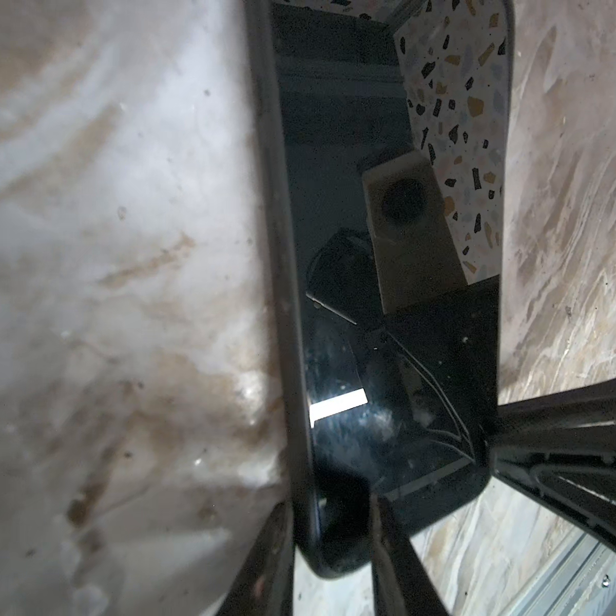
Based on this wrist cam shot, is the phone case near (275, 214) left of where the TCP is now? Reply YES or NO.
YES

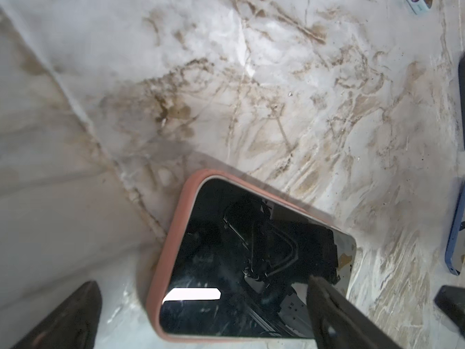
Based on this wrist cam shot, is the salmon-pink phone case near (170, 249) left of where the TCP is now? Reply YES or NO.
YES

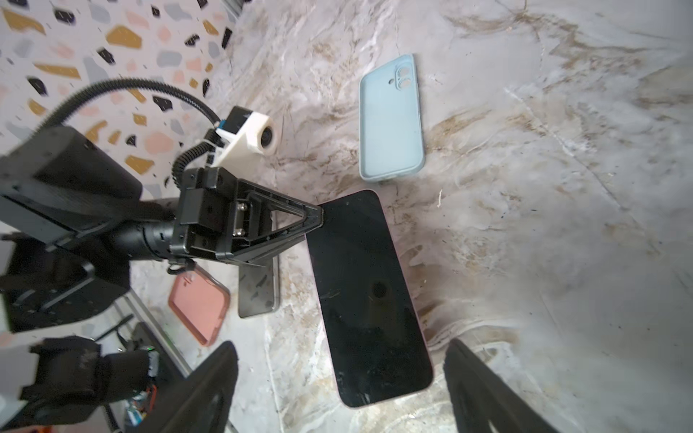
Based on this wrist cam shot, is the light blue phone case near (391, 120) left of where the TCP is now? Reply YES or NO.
NO

